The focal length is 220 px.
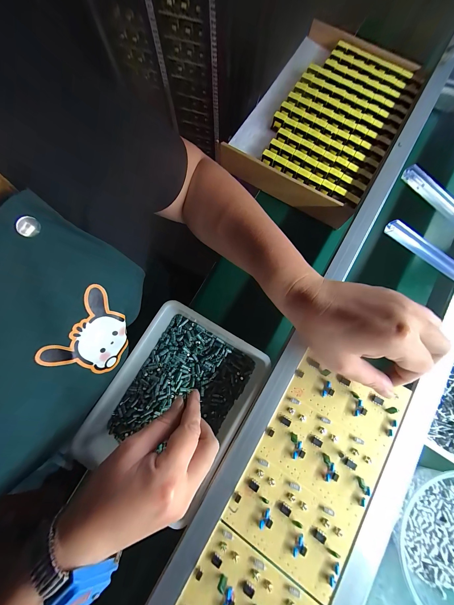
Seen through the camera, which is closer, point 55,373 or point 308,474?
point 55,373

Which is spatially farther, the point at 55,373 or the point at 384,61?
the point at 384,61

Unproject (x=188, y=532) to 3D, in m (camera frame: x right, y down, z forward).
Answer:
(-0.037, 0.226, 0.217)

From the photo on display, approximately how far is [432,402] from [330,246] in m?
0.261

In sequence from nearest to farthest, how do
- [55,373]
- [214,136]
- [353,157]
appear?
1. [55,373]
2. [353,157]
3. [214,136]

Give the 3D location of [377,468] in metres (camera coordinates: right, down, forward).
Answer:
(0.146, 0.161, 0.215)

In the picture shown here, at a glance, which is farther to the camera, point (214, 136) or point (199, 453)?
point (214, 136)

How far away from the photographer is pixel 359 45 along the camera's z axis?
42.1 cm

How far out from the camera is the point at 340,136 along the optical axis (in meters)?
0.360

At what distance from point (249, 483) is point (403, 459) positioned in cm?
15.0

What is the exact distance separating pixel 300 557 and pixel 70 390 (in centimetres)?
25.8

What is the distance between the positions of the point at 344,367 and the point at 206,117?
2.892 feet

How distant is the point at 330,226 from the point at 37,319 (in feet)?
1.303

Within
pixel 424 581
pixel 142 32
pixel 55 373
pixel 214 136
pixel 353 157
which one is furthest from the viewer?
pixel 214 136

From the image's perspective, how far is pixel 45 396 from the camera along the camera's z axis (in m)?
0.182

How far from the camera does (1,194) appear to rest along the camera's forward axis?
0.143m

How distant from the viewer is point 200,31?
21.35 inches

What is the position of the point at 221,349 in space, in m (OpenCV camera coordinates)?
(-0.007, 0.062, 0.291)

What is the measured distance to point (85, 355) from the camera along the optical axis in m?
0.200

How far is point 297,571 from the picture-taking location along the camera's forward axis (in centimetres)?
20.0

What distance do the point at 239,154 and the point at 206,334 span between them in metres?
0.270

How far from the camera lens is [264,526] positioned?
0.210 meters

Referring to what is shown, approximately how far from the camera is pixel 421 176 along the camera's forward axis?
9.11 inches
